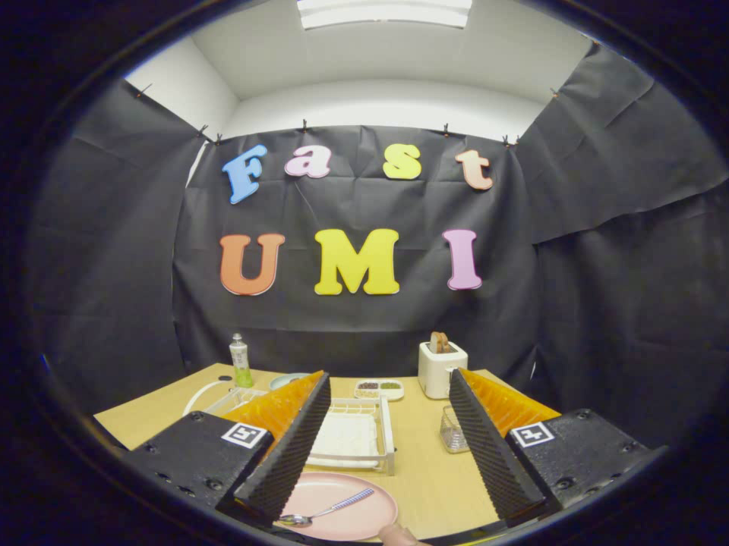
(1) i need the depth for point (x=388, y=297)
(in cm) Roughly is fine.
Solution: 100
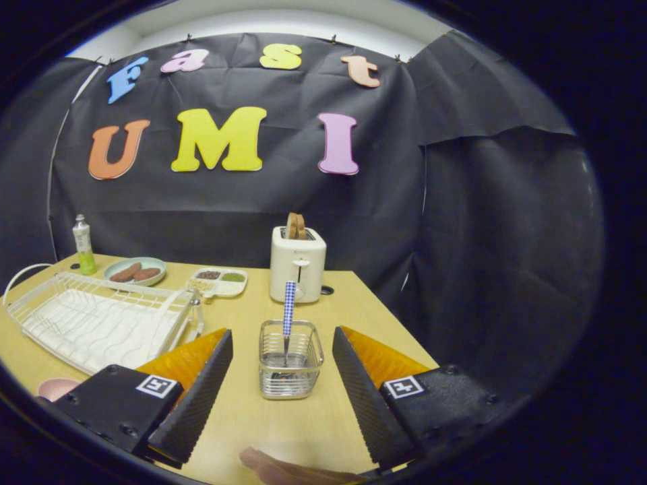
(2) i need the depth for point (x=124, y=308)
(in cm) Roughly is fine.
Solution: 29
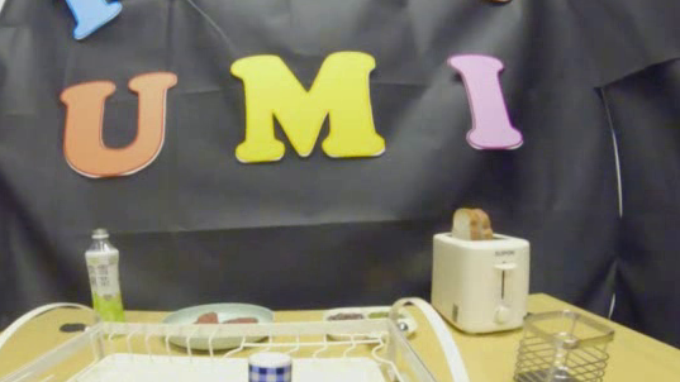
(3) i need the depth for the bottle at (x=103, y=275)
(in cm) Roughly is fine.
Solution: 59
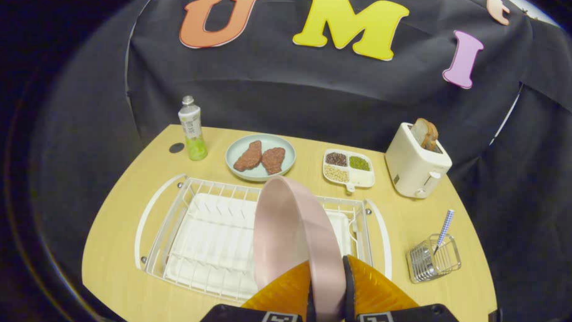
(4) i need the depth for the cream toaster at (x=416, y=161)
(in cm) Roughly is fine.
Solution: 45
